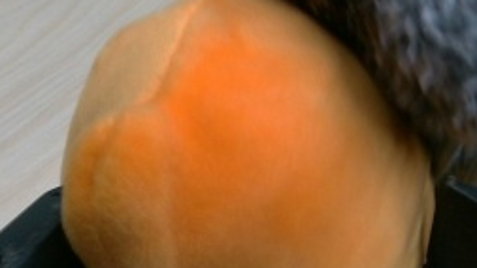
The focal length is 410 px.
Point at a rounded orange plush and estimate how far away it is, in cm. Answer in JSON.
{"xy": [247, 184], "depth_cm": 6.3}
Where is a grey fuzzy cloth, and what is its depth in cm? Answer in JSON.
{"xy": [460, 36], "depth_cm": 8.1}
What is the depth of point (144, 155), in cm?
6.2
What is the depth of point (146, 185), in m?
0.062
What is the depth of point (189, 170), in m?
0.062
